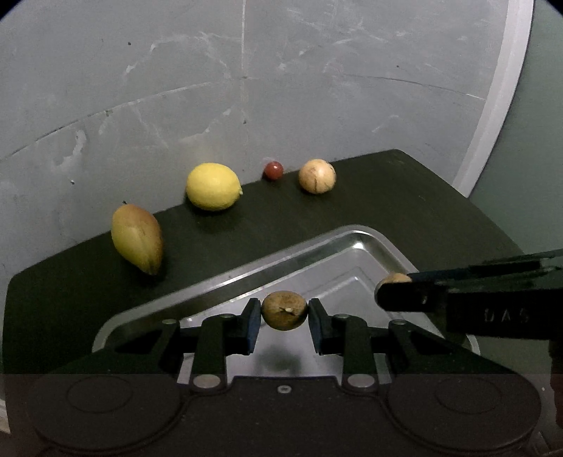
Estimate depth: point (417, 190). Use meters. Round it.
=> Estimated at 0.35 m.
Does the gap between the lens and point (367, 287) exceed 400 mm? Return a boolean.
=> false
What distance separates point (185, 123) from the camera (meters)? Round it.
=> Around 0.24 m.
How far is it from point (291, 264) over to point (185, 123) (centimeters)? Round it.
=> Just about 18 cm.
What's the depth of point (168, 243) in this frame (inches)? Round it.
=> Roughly 10 in from the viewpoint.
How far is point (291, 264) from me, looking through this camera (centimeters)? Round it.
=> Depth: 24 cm.
